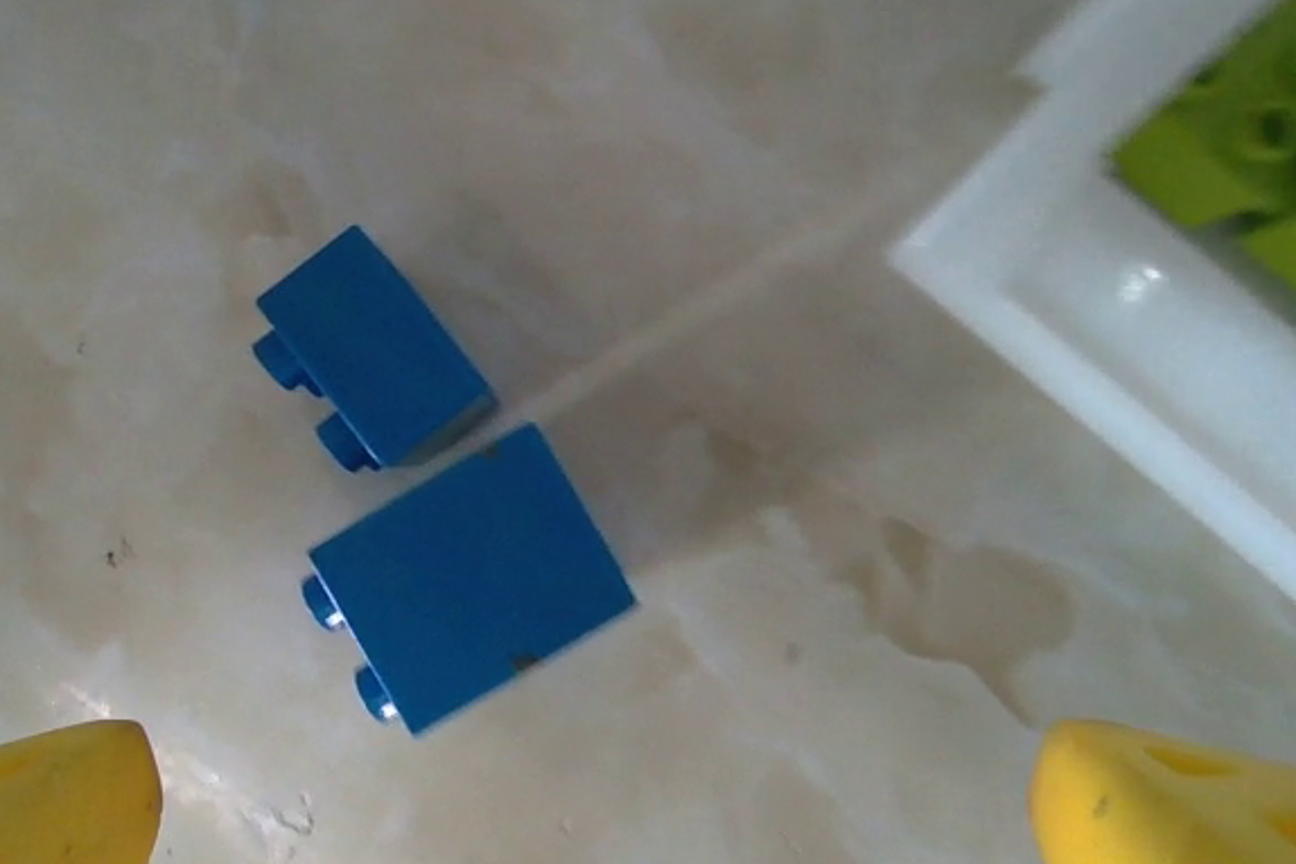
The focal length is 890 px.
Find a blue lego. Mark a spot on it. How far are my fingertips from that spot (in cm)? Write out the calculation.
Where the fingertips would meet: pixel (597, 766), depth: about 9.3 cm
Blue lego: pixel (357, 341), depth: about 13.0 cm
Forward = object depth - fingertip depth = 13.0 - 9.3 = 3.7 cm
Right of the fingertips: about -3.5 cm
Down from the fingertips: about -4.8 cm
Straight-line distance = sqrt(forward^2 + right^2 + down^2) = sqrt(3.7^2 + (-3.5)^2 + (-4.8)^2) = 7.0 cm
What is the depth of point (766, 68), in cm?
16.5
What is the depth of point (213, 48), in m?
0.162
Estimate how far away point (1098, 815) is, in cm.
8.3
